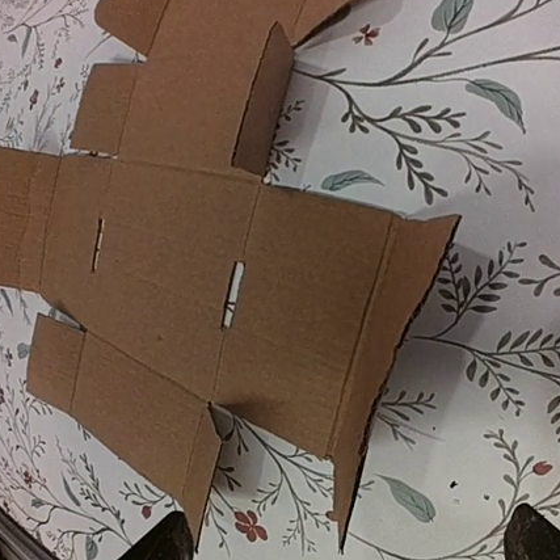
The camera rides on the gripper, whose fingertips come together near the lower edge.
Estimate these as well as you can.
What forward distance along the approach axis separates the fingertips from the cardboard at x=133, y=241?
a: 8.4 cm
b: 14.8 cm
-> b
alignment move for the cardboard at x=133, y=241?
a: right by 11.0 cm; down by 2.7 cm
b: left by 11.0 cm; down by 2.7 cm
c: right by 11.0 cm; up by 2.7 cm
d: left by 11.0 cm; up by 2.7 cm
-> d
